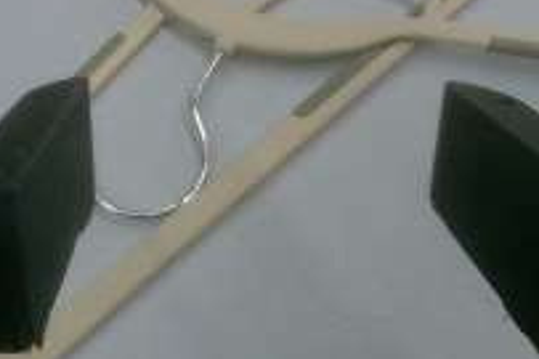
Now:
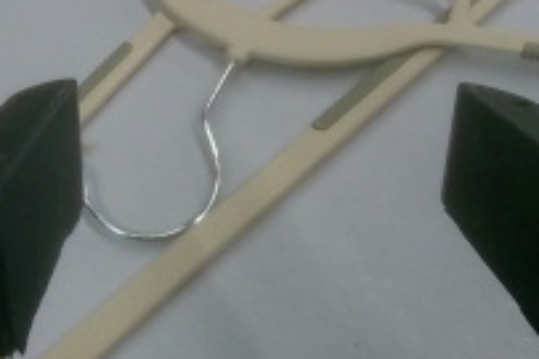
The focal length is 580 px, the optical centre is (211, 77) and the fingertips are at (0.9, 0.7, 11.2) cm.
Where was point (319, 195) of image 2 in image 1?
[300, 176]
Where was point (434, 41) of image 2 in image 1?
[407, 34]
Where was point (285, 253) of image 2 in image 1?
[268, 229]
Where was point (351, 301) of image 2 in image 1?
[328, 273]
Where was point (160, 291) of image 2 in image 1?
[153, 264]
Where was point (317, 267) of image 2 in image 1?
[297, 242]
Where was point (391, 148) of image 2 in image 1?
[367, 134]
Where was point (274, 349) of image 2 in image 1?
[257, 315]
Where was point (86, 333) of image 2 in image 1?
[85, 301]
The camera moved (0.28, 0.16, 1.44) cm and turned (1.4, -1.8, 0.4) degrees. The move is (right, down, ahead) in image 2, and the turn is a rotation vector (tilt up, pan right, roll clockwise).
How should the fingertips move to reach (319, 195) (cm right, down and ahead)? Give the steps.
Same point in image 1: (300, 176)
Lens distortion: small
Corrected for the turn = (300, 176) rotated by (-1.4, 1.8, -0.4) degrees = (320, 191)
Disparity in y = 191 − 195 = -4 px, too small to triangulate
Depth ≈ 19.8 cm
Right of the camera = (x − centre x) × depth ÷ focal length = (319 − 211) × 19.8 ÷ 580 = 3.7 cm
Down from the camera = (y − centre y) × depth ÷ focal length = (195 − 77) × 19.8 ÷ 580 = 4.0 cm
From the fingertips = (right, down, depth) − fingertips = (3.7, 4.0, 19.8) − (0.9, 0.7, 11.2) = (2.8, 3.3, 8.6) cm
Between the fingers? no
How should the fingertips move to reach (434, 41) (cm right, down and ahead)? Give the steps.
Same point in image 1: (407, 34)
Lens distortion: small
Corrected for the turn = (407, 34) rotated by (-1.4, 1.8, -0.4) degrees = (427, 46)
Disparity in x = 427 − 434 = -7 px, too small to triangulate
Depth ≈ 22.8 cm
Right of the camera = (x − centre x) × depth ÷ focal length = (434 − 211) × 22.8 ÷ 580 = 8.8 cm
Down from the camera = (y − centre y) × depth ÷ focal length = (41 − 77) × 22.8 ÷ 580 = -1.4 cm
From the fingertips = (right, down, depth) − fingertips = (8.8, -1.4, 22.8) − (0.9, 0.7, 11.2) = (7.9, -2.1, 11.6) cm
Between the fingers? no
